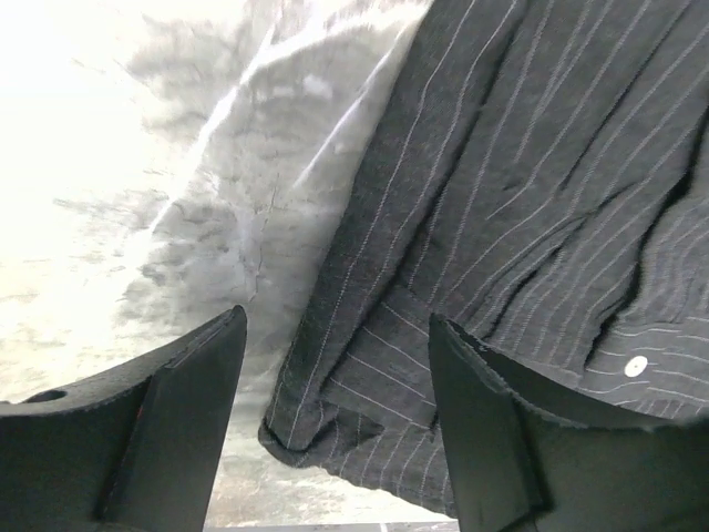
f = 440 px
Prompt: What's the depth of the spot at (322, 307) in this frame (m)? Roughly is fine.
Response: Estimated at 0.15 m.

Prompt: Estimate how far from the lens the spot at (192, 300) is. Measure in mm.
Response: It's roughly 148 mm from the lens.

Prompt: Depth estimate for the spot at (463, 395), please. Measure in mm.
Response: I'd say 101 mm.

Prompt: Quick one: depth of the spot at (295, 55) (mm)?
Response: Somewhere near 117 mm.

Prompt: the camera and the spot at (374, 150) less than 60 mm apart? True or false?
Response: false

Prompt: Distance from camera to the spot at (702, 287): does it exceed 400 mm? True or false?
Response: false

